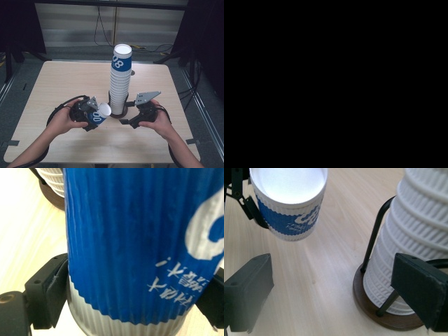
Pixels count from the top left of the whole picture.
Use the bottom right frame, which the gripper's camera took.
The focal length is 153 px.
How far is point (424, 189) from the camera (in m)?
0.089
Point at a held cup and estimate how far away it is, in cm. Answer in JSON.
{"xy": [290, 203], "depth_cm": 11.8}
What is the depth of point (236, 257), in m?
0.277
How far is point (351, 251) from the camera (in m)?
0.268
